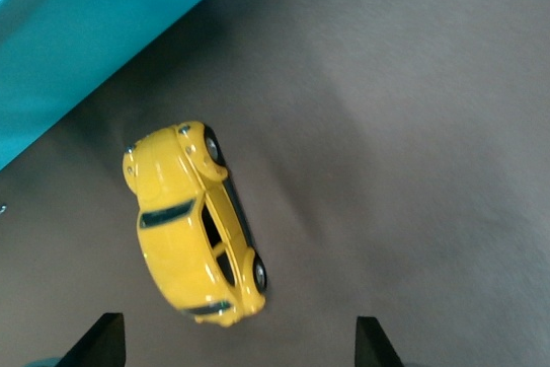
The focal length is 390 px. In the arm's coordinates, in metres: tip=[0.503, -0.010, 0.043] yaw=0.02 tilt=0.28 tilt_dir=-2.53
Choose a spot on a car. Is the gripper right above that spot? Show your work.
Car: at (207, 269)
Where the gripper would land: (258, 302)
Offset right in the picture ≈ -0.019 m
Offset up in the picture ≈ 0.023 m
Picture right, in the arm's axes = (cos(yaw), sin(yaw)) = (cos(0.02), sin(0.02)) = (1.000, 0.020)
Picture up, in the arm's axes = (-sin(yaw), cos(yaw)) = (-0.020, 1.000)
Move = offset right * picture right + offset up * picture up = -0.019 * (1.000, 0.020) + 0.023 * (-0.020, 1.000) = (-0.019, 0.023) m
Goal = tip + move = (0.503, -0.010) + (-0.019, 0.023) = (0.484, 0.013) m
Length of the move = sqrt((-0.019)^2 + 0.023^2) = 0.030 m
Lined up (within 0.02 m)? 0.030 >= 0.02, so no
